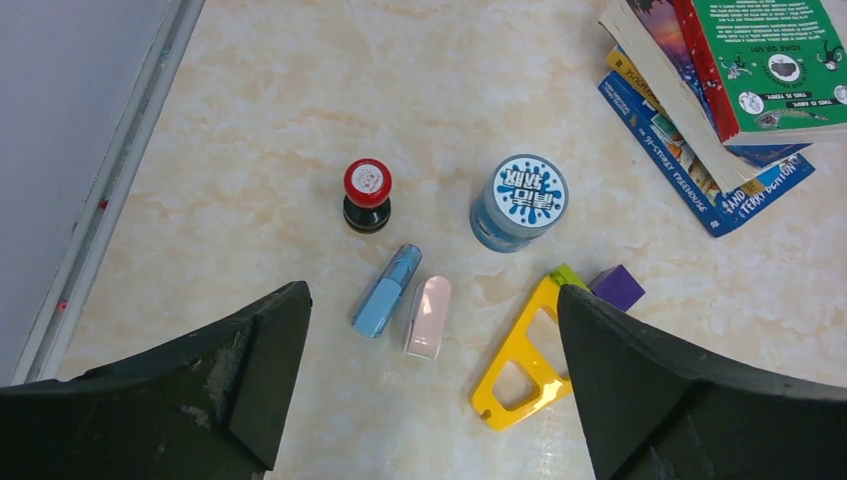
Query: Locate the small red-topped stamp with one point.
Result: (367, 195)
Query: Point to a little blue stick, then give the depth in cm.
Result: (387, 292), 35cm
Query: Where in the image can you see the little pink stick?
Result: (429, 318)
